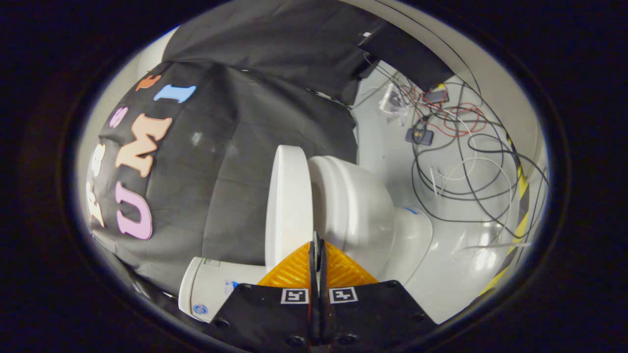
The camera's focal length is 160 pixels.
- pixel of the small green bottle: no small green bottle in this image
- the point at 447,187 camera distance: 0.330 m
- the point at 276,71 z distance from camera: 0.727 m
